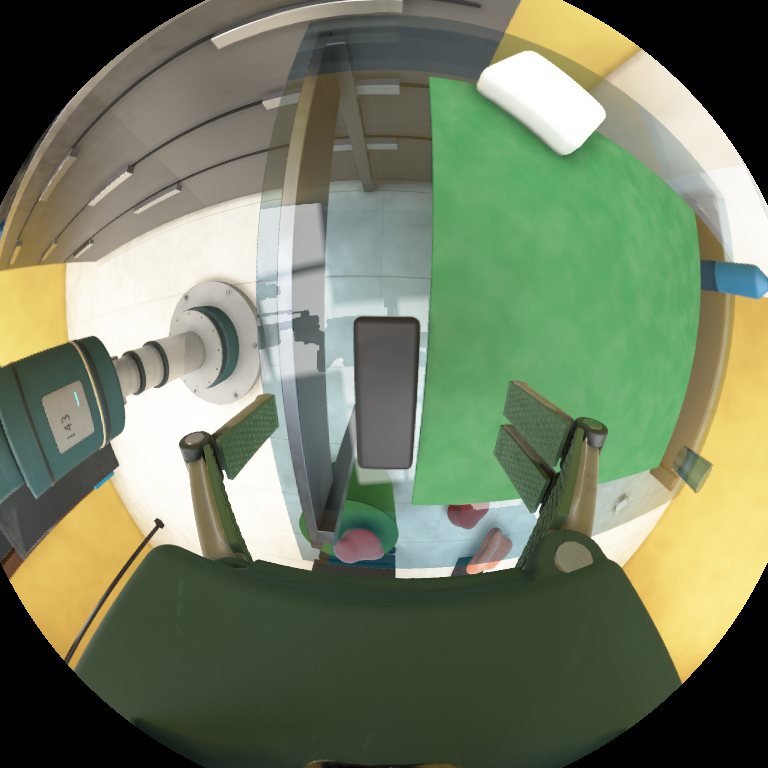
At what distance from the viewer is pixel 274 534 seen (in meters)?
1.346

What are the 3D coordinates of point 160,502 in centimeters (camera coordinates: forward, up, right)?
(138.2, -98.9, -186.6)

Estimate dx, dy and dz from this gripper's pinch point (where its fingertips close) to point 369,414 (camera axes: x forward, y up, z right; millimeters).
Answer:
(67, -6, -18)

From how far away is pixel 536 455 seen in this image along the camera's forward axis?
13.2 centimetres

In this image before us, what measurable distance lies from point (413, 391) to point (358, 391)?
51 mm

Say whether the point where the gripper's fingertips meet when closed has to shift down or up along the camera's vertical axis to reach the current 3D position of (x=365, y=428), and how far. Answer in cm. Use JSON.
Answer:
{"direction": "down", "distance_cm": 2.1}

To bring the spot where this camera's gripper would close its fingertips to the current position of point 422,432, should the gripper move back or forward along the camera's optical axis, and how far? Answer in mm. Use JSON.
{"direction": "forward", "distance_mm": 82}

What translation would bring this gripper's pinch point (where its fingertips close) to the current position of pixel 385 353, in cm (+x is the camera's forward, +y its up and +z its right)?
(4.8, 5.0, -0.3)

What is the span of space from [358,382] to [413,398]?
0.053 m

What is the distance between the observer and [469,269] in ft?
0.673

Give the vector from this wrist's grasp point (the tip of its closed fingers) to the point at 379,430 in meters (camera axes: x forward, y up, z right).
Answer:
(0.072, -0.023, -0.008)

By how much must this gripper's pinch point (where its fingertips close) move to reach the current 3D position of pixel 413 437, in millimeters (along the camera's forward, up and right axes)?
(77, -31, 26)

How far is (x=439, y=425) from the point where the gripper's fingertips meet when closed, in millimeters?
97

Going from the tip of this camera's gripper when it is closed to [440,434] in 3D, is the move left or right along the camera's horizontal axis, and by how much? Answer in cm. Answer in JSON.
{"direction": "right", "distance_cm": 5.5}

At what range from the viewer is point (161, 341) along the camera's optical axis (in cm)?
61.1

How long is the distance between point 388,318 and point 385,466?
15.1cm

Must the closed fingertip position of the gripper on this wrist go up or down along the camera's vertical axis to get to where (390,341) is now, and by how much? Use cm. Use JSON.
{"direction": "up", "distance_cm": 6.0}

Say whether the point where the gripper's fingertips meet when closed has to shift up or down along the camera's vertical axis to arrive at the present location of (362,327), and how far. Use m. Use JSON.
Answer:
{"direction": "up", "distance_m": 0.072}

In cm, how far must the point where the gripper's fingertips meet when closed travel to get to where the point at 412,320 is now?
9.0

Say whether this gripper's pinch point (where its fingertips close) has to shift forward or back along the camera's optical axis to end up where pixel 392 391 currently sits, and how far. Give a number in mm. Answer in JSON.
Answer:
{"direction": "forward", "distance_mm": 59}
